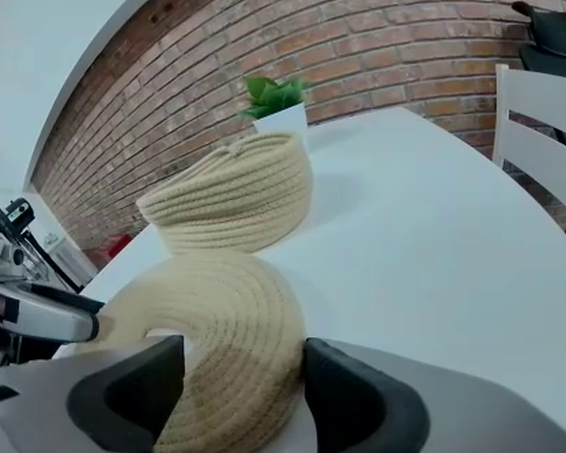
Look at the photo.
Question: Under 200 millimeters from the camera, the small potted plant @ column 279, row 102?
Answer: No

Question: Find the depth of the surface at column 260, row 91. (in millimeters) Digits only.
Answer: 370

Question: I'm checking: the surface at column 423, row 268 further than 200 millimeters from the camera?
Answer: No

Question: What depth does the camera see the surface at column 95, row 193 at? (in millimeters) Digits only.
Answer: 1130

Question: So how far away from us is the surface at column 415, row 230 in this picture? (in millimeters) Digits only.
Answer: 162

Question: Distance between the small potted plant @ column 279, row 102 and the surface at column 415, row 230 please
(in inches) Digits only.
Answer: 12.9

